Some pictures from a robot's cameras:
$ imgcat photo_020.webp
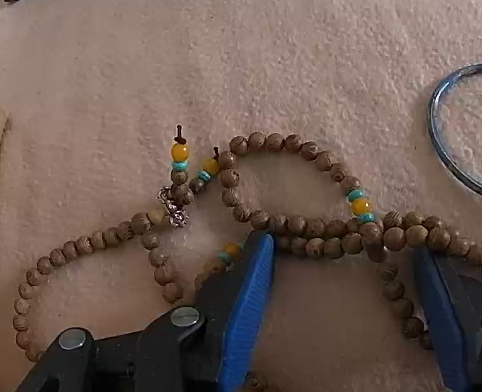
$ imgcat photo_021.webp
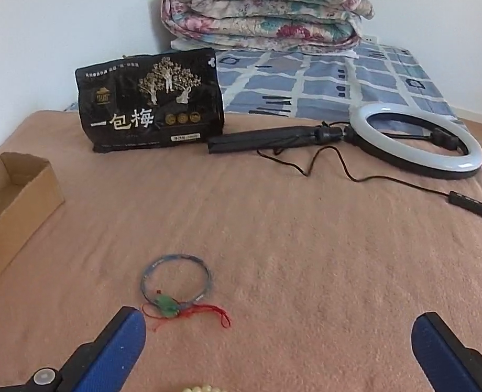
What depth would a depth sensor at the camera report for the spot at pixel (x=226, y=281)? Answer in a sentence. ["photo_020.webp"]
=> I'd estimate 10.0 cm.
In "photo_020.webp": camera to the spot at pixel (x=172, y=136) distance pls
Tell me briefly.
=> 14.9 cm from the camera.
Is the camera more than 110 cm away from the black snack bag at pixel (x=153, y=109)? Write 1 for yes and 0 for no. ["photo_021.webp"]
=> 0
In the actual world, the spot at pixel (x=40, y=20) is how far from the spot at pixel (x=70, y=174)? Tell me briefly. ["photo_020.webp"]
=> About 13.2 cm apart.
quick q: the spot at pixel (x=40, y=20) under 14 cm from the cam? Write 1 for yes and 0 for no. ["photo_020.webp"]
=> 0
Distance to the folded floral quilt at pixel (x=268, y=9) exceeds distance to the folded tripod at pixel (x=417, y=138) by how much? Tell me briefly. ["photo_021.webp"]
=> About 47.1 cm.
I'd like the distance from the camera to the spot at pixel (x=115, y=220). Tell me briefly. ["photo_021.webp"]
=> Estimated at 37.8 cm.
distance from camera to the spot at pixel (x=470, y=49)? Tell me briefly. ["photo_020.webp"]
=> Looks like 14.0 cm.
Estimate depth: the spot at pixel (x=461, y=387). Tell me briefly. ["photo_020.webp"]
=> Close to 6.3 cm.
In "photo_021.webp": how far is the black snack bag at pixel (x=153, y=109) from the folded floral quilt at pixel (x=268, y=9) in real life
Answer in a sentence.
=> My estimate is 74.6 cm.
